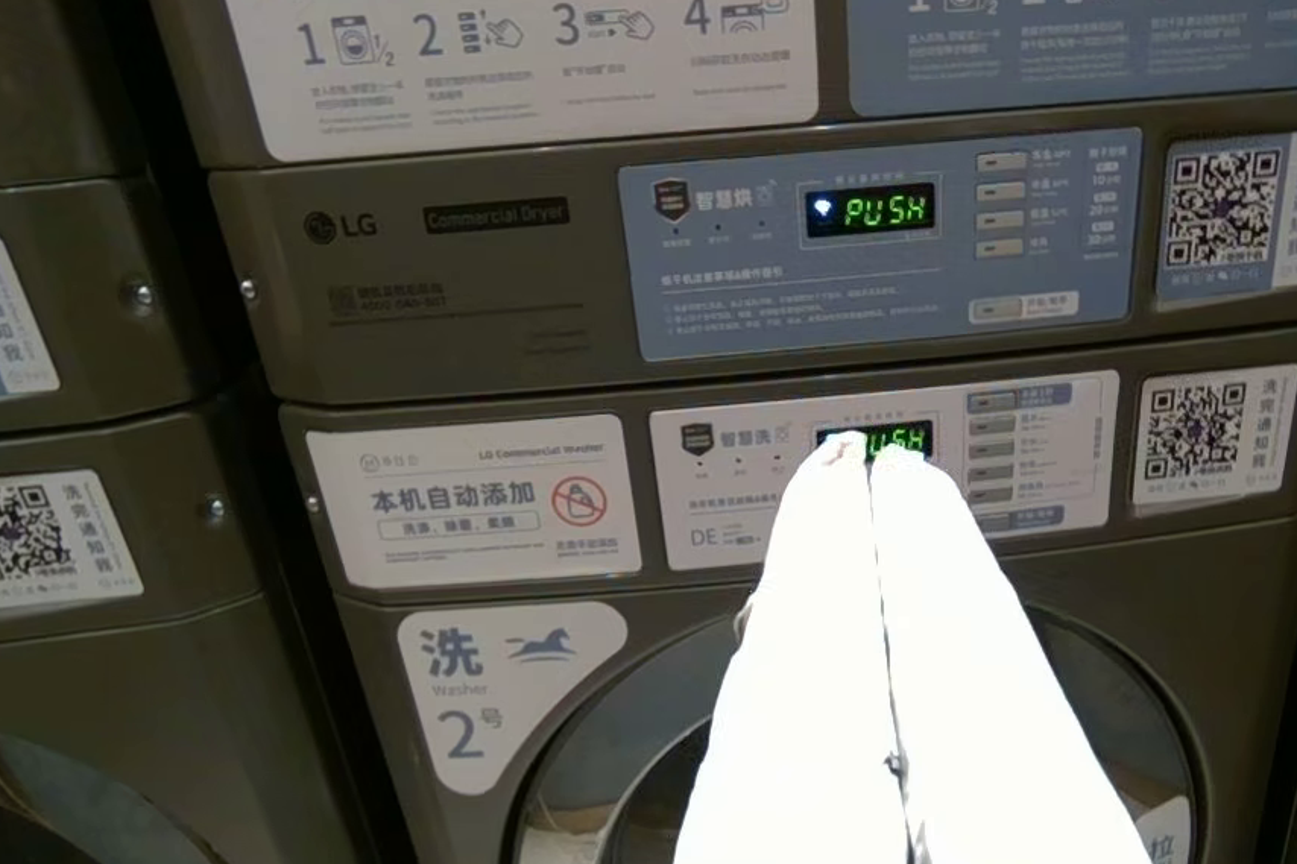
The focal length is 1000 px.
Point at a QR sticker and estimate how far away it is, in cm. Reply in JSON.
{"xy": [1218, 415], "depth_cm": 62.1}
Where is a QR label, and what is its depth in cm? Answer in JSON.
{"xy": [29, 526], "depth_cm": 60.0}
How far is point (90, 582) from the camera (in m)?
0.62
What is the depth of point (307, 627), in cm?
69.6
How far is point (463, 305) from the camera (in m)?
0.55
